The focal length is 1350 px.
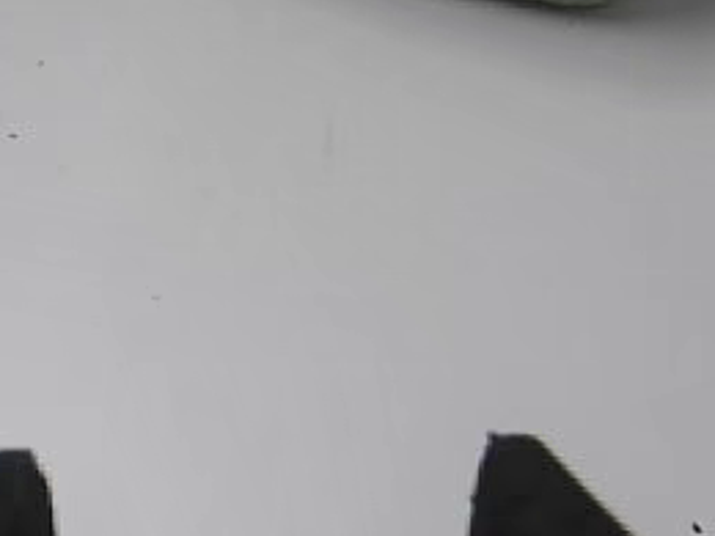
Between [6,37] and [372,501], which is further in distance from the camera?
[6,37]

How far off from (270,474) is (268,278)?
66 millimetres

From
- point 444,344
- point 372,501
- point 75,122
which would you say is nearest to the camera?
point 372,501

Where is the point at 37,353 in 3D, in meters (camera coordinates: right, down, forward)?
(-0.093, 0.025, 0.386)

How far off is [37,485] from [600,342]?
1.030 ft

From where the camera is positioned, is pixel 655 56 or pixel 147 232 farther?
pixel 655 56

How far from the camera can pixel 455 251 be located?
422 millimetres

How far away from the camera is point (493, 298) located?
413mm

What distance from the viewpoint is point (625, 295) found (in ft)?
1.373

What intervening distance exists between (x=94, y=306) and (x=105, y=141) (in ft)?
0.213

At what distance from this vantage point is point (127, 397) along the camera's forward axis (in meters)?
0.380

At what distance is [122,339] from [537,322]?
12.4 cm

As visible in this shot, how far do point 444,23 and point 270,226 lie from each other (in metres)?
0.112

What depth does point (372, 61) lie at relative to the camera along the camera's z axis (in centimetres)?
46.8

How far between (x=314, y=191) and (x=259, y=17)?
0.080 meters

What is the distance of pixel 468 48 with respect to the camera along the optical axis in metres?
0.476

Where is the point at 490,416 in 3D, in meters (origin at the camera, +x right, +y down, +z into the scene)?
(0.038, 0.042, 0.388)

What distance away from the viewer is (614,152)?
1.488ft

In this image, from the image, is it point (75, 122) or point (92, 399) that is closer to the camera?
point (92, 399)

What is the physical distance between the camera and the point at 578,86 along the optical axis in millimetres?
470

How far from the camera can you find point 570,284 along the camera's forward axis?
16.50 inches

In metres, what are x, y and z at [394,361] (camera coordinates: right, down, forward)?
(0.011, 0.027, 0.396)

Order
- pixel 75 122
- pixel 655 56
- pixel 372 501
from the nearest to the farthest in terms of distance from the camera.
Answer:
pixel 372 501 < pixel 75 122 < pixel 655 56
